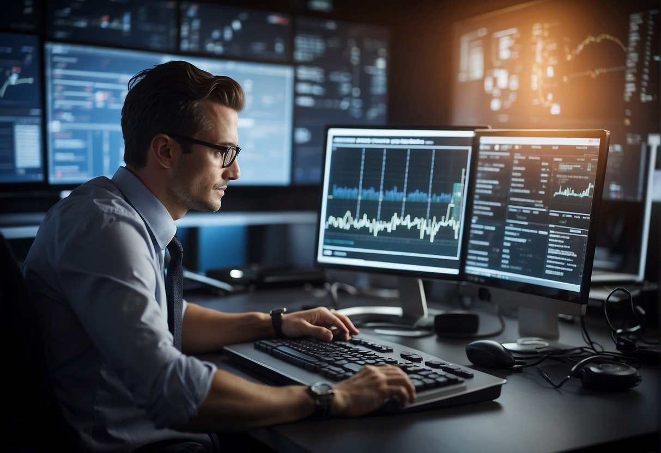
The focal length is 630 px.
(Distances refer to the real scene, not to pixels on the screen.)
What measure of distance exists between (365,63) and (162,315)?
2241 mm

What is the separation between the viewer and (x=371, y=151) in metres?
1.56

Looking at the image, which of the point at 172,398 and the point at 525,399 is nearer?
the point at 172,398

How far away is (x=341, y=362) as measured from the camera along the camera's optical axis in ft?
3.47

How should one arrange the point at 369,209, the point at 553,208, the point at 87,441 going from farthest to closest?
the point at 369,209, the point at 553,208, the point at 87,441

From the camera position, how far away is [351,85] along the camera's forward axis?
2.92 m

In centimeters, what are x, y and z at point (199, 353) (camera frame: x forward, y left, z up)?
(129, 27, -26)

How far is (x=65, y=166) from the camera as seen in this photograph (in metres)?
2.16

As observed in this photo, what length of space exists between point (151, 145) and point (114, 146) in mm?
1194

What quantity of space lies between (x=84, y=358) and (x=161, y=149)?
384 millimetres

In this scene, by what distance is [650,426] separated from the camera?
91 centimetres

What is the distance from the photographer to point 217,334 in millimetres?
1308

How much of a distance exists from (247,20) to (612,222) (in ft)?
5.47

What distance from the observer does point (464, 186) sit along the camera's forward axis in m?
1.46

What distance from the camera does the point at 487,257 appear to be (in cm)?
139

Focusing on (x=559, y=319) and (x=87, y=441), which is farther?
(x=559, y=319)

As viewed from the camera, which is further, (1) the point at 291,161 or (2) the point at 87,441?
(1) the point at 291,161

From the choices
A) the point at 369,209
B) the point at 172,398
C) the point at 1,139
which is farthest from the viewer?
the point at 1,139

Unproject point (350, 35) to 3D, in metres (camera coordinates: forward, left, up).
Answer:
(2.90, -0.09, 0.89)

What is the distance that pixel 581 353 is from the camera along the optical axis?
128 cm

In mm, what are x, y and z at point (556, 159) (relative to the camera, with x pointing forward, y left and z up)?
(1285, -463, 138)

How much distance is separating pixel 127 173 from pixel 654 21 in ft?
4.45

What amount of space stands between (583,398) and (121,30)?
2.08 m
